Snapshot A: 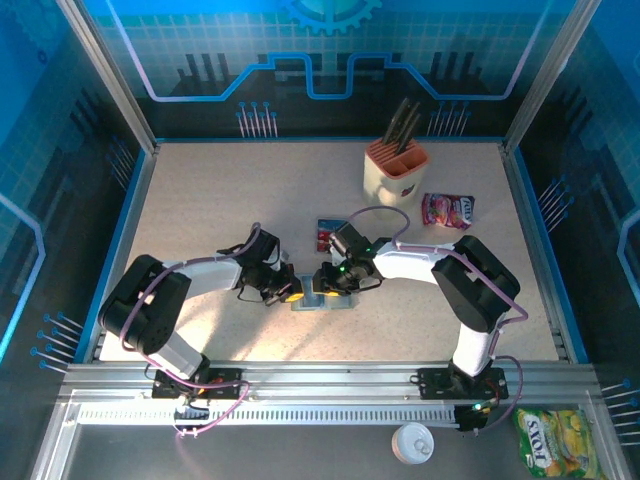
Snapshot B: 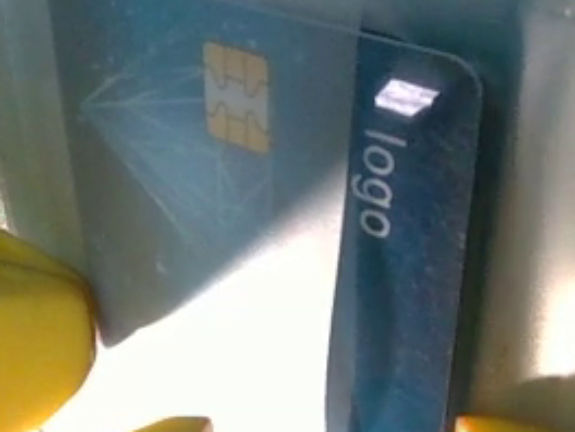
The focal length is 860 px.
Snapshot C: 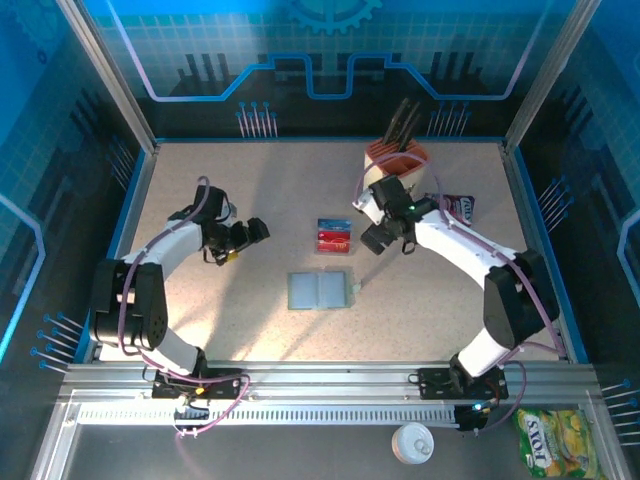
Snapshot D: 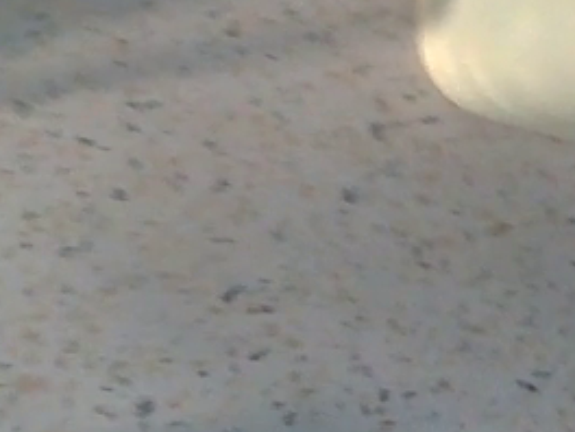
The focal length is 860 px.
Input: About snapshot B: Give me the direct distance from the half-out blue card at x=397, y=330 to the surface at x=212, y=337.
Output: 31 millimeters.
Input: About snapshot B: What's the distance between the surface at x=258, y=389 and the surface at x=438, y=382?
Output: 30 millimeters.
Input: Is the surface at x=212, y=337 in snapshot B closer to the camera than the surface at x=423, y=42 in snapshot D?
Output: Yes.
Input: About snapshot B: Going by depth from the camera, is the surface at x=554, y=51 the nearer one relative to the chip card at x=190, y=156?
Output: Yes.
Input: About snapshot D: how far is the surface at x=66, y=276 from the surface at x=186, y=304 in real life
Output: 27 millimeters.
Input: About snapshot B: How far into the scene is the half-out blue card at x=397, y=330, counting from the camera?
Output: 91 millimeters.
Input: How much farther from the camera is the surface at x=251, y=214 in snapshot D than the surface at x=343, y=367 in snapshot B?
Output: 101 millimeters.
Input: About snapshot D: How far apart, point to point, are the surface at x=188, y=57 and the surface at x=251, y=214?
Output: 39 millimeters.
